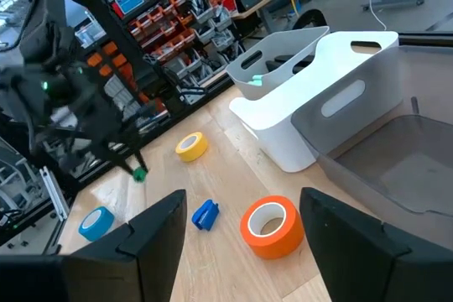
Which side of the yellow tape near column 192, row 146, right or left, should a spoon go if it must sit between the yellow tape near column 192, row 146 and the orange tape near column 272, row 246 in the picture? right
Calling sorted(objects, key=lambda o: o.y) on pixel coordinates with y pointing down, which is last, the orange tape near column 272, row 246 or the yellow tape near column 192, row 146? the orange tape
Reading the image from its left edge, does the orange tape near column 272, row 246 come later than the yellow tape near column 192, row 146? yes
